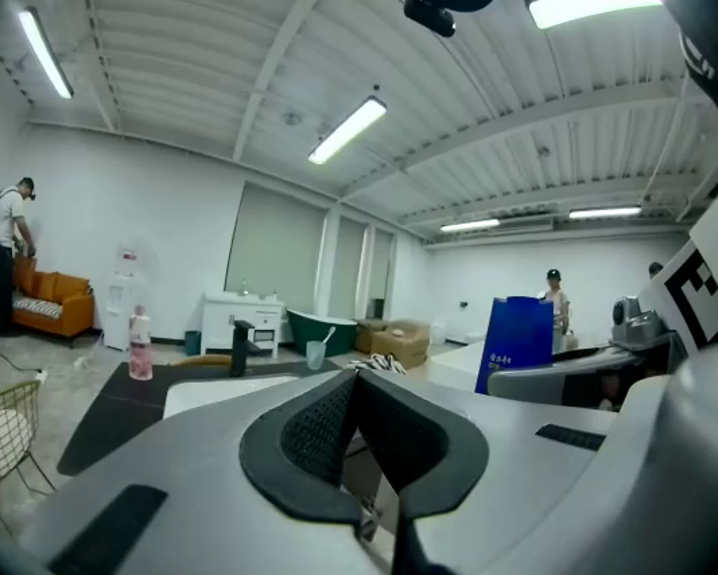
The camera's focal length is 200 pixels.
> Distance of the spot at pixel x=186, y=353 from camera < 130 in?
Yep
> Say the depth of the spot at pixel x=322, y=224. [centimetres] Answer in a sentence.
The range from the camera to the spot at pixel x=322, y=224 is 353.4 cm.
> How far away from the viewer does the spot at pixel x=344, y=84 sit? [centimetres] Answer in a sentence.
The camera sees the spot at pixel x=344, y=84 at a depth of 129.0 cm.
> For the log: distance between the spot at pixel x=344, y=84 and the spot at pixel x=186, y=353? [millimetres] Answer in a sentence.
The actual distance between the spot at pixel x=344, y=84 and the spot at pixel x=186, y=353 is close to 3422 mm.
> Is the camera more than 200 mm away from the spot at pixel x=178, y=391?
Yep
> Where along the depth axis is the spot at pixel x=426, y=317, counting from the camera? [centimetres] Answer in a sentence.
The estimated depth of the spot at pixel x=426, y=317 from the camera is 526.0 cm.
